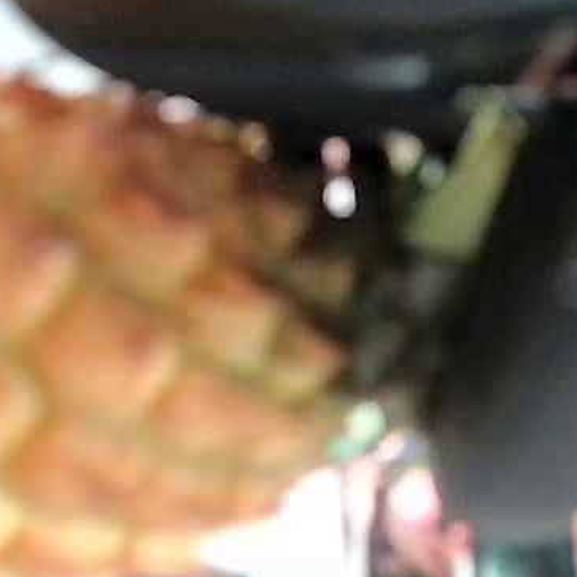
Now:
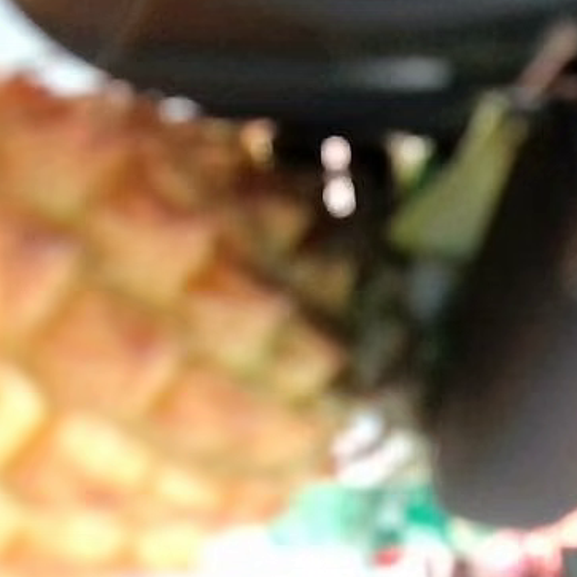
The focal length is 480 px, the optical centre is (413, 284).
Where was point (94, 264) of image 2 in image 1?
moved
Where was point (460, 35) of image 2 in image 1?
on the gripper
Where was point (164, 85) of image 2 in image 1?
on the gripper
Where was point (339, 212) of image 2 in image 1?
moved
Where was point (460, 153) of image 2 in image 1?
on the gripper
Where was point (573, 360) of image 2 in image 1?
on the gripper
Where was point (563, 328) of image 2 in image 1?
on the gripper
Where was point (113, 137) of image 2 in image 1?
moved
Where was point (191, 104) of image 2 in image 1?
on the gripper
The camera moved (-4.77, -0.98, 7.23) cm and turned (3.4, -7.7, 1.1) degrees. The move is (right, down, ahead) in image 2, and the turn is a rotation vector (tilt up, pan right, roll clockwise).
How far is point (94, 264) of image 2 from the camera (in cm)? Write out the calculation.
Same point in image 1: it moved, so can't triangulate
Estimated depth ~ 8.1 cm
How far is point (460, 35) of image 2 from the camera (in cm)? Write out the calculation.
Same point in image 1: it moves with the camera, so can't triangulate
Estimated depth ~ 5.2 cm
